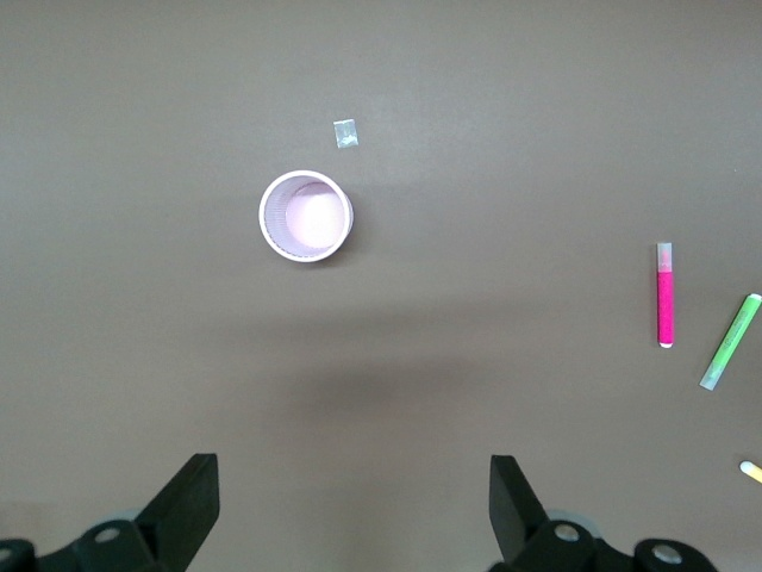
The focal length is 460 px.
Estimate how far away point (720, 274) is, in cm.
56.5
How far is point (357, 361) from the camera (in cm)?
58.3
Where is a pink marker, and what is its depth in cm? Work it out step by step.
Position in the image: (664, 247)
Edges: (664, 243), (666, 347)
Span in pixels = √((666 − 664)² + (347 − 243)²) = 104 px
Physical span ≈ 13.0 cm
Distance from the camera = focal length × physical span / span in pixels = 460 × 13.0 / 104 = 57.5 cm
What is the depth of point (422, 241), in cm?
55.8
